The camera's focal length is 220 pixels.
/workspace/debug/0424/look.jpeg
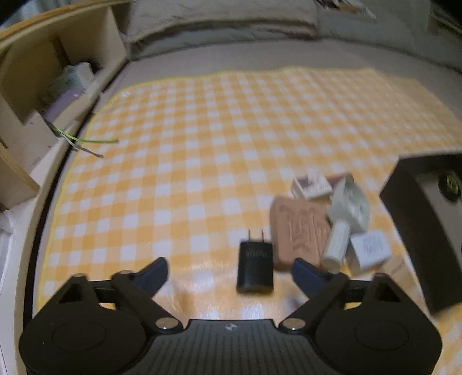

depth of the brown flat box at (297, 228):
194 millimetres
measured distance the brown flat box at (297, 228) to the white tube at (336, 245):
40 millimetres
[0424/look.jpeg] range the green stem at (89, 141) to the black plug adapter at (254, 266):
364 millimetres
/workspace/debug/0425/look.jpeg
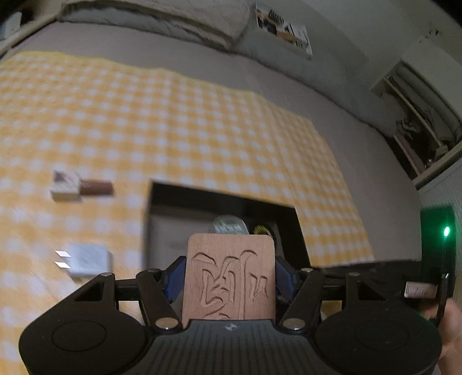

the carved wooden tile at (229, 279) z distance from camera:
128 millimetres
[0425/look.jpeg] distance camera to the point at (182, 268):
130 millimetres
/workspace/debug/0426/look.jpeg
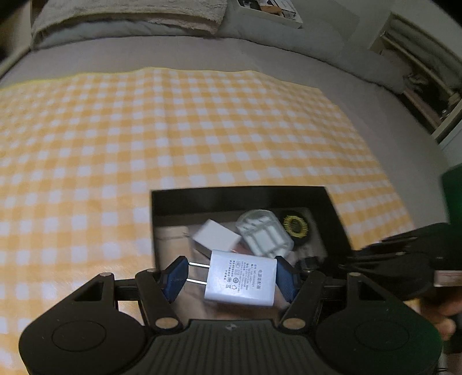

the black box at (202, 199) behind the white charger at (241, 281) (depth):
73 millimetres
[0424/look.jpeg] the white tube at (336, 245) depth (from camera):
170 millimetres
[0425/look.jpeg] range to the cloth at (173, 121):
362 millimetres
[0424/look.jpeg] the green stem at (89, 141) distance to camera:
324 millimetres
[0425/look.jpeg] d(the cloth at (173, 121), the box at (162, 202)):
197 millimetres
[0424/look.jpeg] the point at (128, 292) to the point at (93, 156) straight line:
317 millimetres
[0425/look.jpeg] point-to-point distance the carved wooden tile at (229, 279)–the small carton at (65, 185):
217 millimetres
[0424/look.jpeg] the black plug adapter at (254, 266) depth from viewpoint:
176 millimetres
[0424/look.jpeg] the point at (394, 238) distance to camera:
200 millimetres
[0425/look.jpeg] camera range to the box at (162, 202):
242 millimetres
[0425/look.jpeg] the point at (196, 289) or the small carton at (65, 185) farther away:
the small carton at (65, 185)
